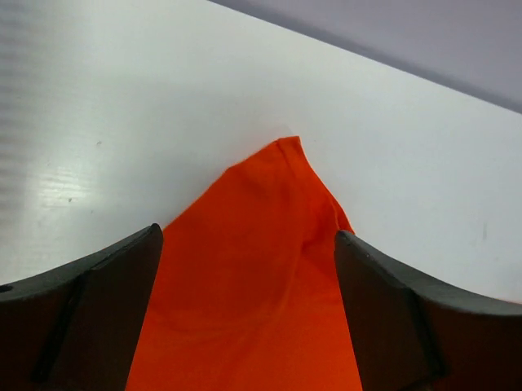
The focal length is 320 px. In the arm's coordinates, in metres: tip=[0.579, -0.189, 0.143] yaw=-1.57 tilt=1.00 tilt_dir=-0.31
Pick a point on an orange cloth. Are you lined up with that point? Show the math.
Orange cloth: pixel (245, 314)
Spot straight below the gripper: (189, 225)
Offset right in the picture ≈ 0.051 m
Offset up in the picture ≈ -0.076 m
Picture right, in the arm's axes = (cos(yaw), sin(yaw)) = (cos(-1.57), sin(-1.57)) = (0.001, -1.000)
Picture up, in the arm's axes = (-sin(yaw), cos(yaw)) = (1.000, 0.001)
Move = offset right * picture right + offset up * picture up = 0.051 * (0.001, -1.000) + (-0.076) * (1.000, 0.001) = (-0.076, -0.051) m
New position = tip + move = (0.579, -0.189) + (-0.076, -0.051) = (0.503, -0.240) m
Length of the move = sqrt((-0.076)^2 + (-0.051)^2) = 0.092 m
Lined up (within 0.02 m)? 0.092 >= 0.02, so no
